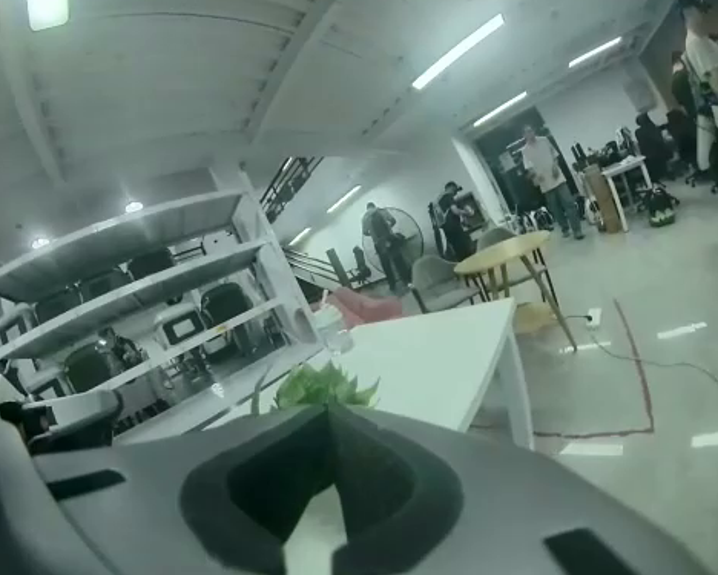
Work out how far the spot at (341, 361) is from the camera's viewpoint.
It's roughly 64.3cm from the lens.

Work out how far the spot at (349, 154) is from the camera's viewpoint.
It's roughly 326.6cm from the lens.

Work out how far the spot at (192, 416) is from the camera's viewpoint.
It's roughly 103.9cm from the lens.

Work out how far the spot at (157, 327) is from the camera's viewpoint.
It's roughly 102.8cm from the lens.

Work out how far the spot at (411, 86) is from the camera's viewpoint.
It's roughly 256.4cm from the lens.

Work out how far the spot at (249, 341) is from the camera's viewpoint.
It's roughly 448.7cm from the lens.

